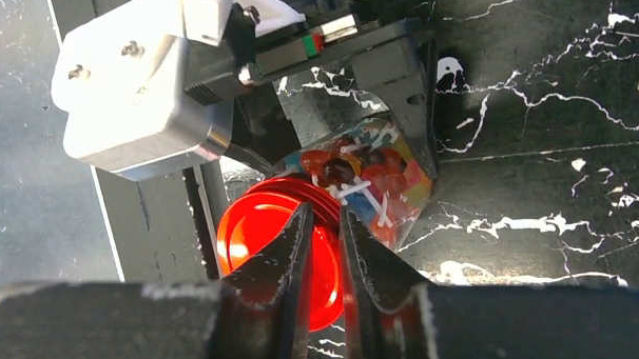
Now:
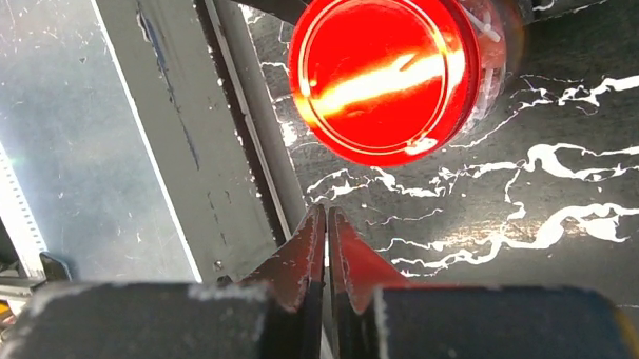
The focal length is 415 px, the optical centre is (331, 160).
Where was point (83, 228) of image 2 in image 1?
[23, 265]
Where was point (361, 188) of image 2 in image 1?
hidden
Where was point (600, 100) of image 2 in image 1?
[499, 234]
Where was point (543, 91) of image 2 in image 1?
[455, 217]
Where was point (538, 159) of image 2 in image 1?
[448, 273]
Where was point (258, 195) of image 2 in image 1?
[203, 262]
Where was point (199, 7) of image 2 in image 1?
hidden
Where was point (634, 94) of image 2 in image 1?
[524, 233]
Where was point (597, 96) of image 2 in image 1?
[497, 230]
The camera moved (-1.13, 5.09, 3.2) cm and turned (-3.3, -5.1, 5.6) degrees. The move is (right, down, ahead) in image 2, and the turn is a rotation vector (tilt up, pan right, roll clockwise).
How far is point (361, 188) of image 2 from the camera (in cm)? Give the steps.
Match in image 1: hidden, so can't triangulate
Depth: about 30.4 cm
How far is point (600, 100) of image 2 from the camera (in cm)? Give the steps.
Match in image 1: (499, 234)
Lens distortion: small
Corrected for the turn = (499, 234) rotated by (3.3, 5.1, -5.6) degrees = (548, 193)
Shift in y = 193 - 100 = 93 px
Pixels from centre = 193 - 160 = 33 px
Depth = (focal length * move down - pixels from centre * move ahead) / shift = (415 * 5.09 - 33 * 3.2) / 93 = (2112.35 - 105.6) / 93 = 2006.75 / 93 = 21.6 cm
